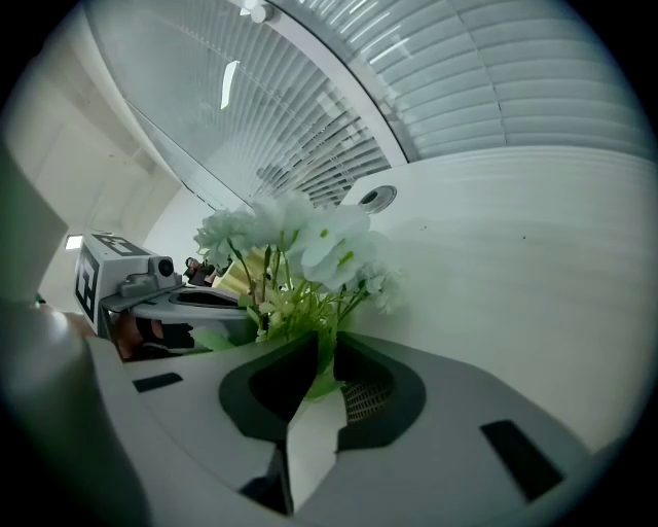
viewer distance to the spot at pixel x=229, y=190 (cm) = 101
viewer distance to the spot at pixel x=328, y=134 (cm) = 29
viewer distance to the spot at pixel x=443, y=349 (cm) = 7
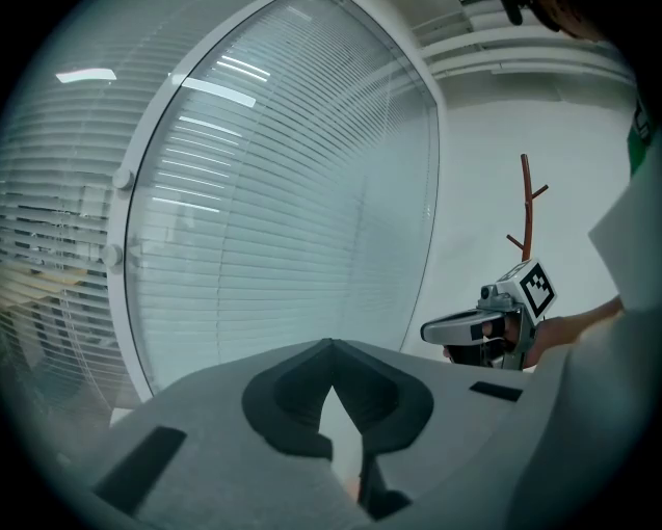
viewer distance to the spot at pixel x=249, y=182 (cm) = 25
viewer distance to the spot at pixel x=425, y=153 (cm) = 67
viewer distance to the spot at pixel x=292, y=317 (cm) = 37
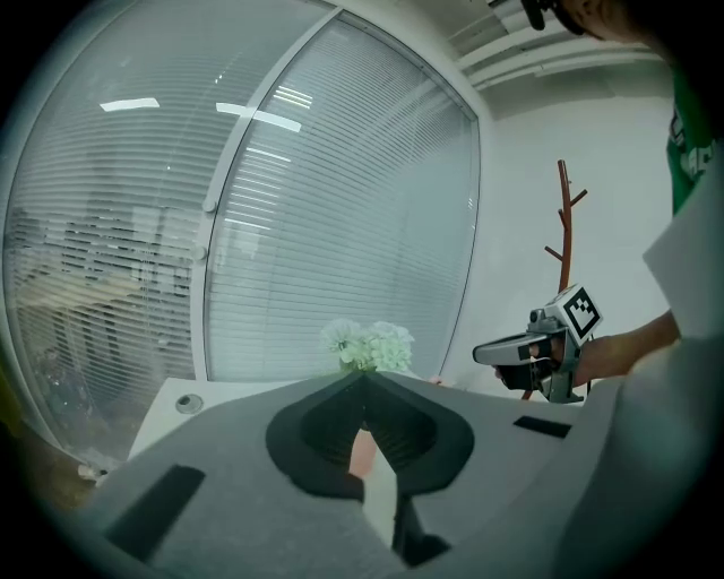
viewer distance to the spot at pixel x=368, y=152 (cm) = 48
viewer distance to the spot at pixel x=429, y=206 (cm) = 65
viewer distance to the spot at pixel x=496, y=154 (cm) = 72
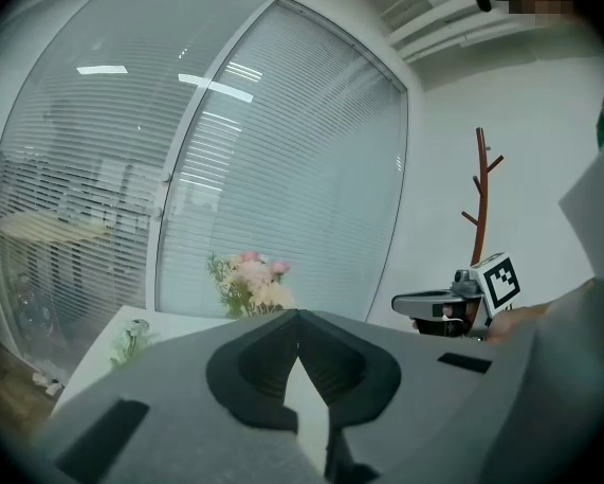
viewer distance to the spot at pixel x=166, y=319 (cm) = 40
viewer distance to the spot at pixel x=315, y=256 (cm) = 69
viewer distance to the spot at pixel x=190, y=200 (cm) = 43
